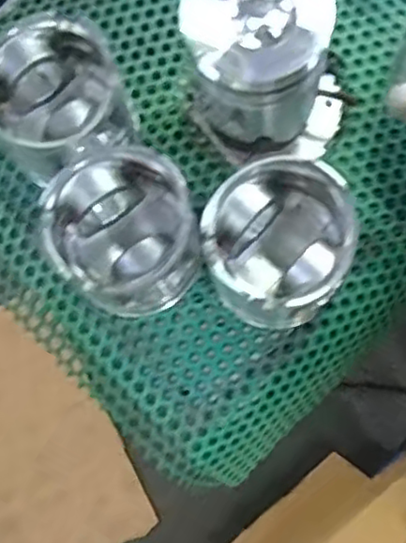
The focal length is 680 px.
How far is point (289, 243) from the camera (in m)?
0.408
